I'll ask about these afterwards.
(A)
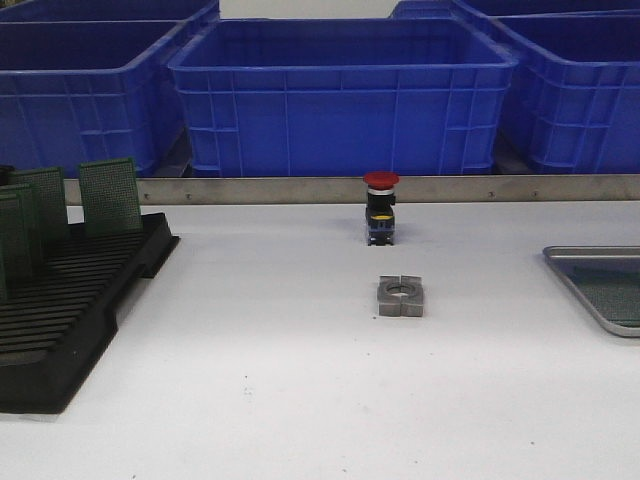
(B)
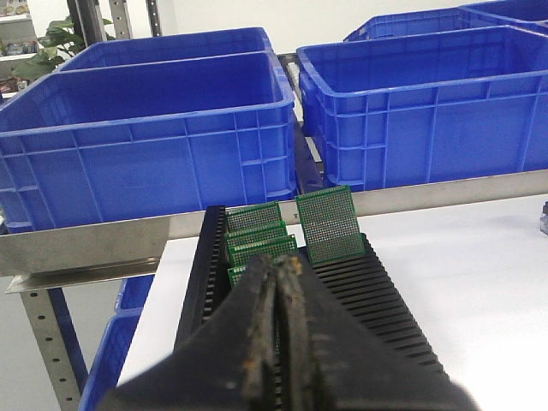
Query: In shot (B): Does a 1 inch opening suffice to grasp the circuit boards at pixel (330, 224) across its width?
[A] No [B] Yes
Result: A
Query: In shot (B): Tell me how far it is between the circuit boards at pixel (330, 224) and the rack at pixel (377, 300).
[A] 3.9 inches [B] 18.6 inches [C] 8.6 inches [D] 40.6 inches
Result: A
